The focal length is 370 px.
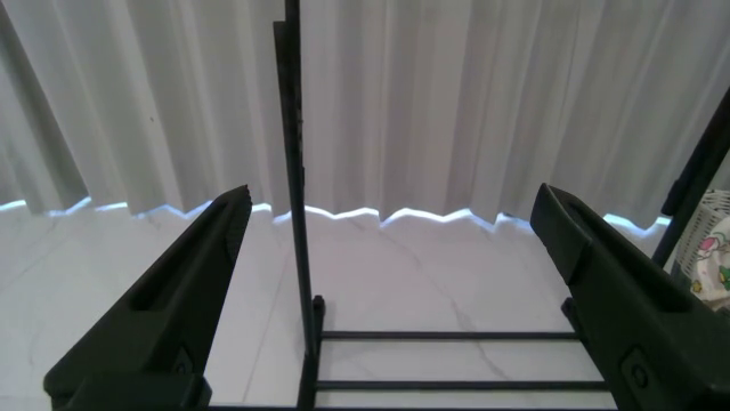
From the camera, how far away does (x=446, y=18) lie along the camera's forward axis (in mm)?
1127

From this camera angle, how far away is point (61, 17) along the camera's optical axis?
113.1 centimetres

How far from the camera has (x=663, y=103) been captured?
1.243m

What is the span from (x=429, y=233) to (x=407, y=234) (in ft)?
0.272

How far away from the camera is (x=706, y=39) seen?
3.725ft

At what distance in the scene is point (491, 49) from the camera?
3.842 ft

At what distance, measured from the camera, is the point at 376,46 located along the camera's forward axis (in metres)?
1.182

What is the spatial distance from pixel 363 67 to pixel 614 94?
2.771 feet

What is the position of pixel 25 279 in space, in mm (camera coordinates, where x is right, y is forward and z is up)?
(-1007, 1084, -213)

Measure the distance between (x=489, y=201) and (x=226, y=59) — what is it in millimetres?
1066

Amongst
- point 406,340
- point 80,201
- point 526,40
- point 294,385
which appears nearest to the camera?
point 294,385

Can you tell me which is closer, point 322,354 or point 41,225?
point 322,354

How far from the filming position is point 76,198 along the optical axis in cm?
143.1

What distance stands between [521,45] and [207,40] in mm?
1001

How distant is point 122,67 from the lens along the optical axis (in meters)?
1.228

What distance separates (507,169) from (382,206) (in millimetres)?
482

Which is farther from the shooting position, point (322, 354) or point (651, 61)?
point (651, 61)

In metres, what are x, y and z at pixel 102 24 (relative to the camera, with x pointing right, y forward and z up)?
(-0.837, 1.162, 0.583)

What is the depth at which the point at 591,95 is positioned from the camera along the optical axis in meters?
1.235

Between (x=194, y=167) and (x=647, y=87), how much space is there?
5.334 feet

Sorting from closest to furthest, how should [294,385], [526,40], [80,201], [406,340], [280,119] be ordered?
1. [294,385]
2. [406,340]
3. [526,40]
4. [280,119]
5. [80,201]

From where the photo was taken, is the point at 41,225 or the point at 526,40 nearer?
the point at 526,40

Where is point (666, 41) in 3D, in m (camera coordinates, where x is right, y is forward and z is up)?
(0.943, 1.146, 0.518)
